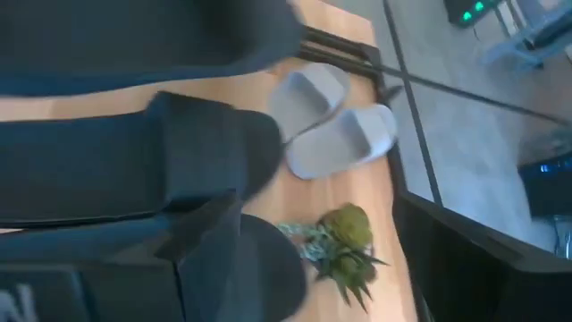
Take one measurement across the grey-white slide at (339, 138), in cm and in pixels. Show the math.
Actual span: about 9.6 cm
Edge pixels: (333, 119), (350, 168)
Apparent span = sqrt((350 - 333)^2 + (168 - 119)^2) = 52 px
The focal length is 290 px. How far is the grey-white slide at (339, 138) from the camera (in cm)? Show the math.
Depth = focal length * actual span / apparent span = 290 * 9.6 / 52 = 53.5 cm
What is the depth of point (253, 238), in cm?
25.4
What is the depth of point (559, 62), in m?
3.846
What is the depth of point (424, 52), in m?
2.531
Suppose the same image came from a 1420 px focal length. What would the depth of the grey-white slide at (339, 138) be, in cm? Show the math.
Depth = focal length * actual span / apparent span = 1420 * 9.6 / 52 = 262.2 cm
